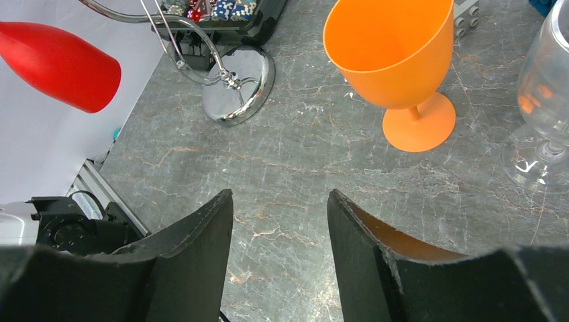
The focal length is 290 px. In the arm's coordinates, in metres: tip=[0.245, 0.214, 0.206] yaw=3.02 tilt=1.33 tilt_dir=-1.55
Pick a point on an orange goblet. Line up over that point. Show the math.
Orange goblet: pixel (388, 41)
Going straight down, the gripper lands at: (378, 239)
Gap right in the image ~ 0.056 m
Gap up in the image ~ 0.149 m
Image right, in the arm's axes = (cos(yaw), sin(yaw)) = (cos(3.02), sin(3.02)) = (-0.993, 0.121)
Image up, in the arm's axes = (-sin(yaw), cos(yaw)) = (-0.121, -0.993)
Move = gap right * image right + gap up * image up = 0.056 * (-0.993, 0.121) + 0.149 * (-0.121, -0.993) = (-0.074, -0.141) m
Goal = tip + move = (0.245, 0.214) + (-0.074, -0.141) = (0.171, 0.073) m
Distance to move = sqrt((-0.074)**2 + (-0.141)**2) = 0.159 m
Lined up to begin with (within 0.02 m)? 0.159 >= 0.02, so no
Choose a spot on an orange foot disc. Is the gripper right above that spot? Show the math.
Orange foot disc: pixel (413, 135)
Going straight down, the gripper lands at: (378, 239)
Gap right in the image ~ 0.054 m
Gap up in the image ~ 0.105 m
Image right, in the arm's axes = (cos(yaw), sin(yaw)) = (cos(3.02), sin(3.02)) = (-0.993, 0.121)
Image up, in the arm's axes = (-sin(yaw), cos(yaw)) = (-0.121, -0.993)
Move = gap right * image right + gap up * image up = 0.054 * (-0.993, 0.121) + 0.105 * (-0.121, -0.993) = (-0.066, -0.098) m
Goal = tip + move = (0.245, 0.214) + (-0.066, -0.098) = (0.179, 0.116) m
Distance to move = sqrt((-0.066)**2 + (-0.098)**2) = 0.118 m
Lined up (within 0.02 m)? 0.118 >= 0.02, so no
